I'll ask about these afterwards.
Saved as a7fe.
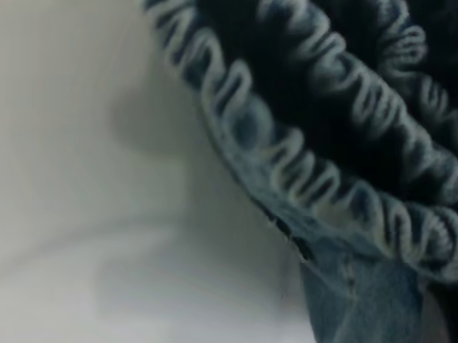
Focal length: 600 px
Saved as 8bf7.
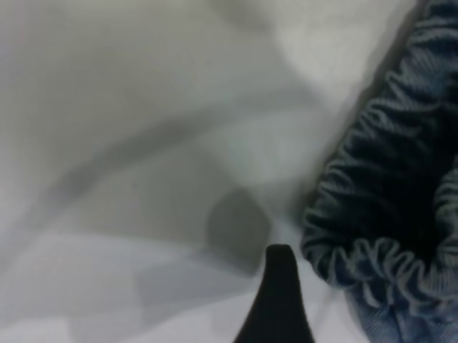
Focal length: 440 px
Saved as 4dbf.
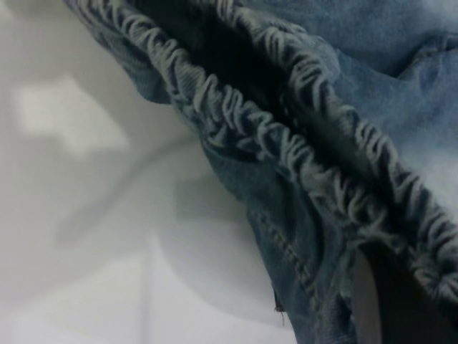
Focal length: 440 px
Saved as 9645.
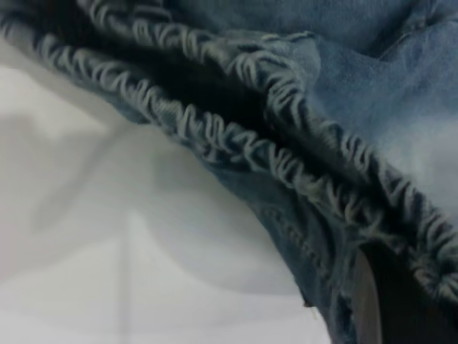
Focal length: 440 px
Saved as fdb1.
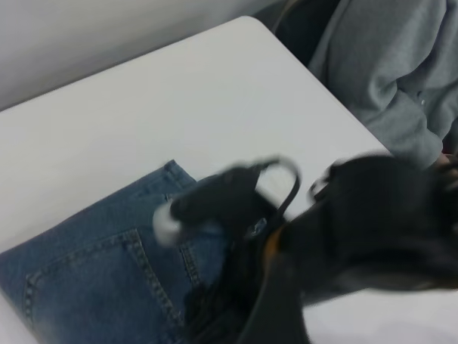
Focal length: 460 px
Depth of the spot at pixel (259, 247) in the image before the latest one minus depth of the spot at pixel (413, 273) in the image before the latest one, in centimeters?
15.1
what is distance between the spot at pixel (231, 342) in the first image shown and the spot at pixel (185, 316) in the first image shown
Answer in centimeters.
2.3
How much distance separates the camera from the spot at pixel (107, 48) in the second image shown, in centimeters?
8.9
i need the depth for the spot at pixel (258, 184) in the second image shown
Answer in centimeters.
11.7
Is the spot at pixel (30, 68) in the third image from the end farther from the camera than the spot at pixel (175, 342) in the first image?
no
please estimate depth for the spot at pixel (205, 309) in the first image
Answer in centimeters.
23.3
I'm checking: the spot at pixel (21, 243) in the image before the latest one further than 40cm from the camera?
no
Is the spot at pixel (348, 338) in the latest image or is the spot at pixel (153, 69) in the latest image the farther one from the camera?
spot at pixel (153, 69) in the latest image
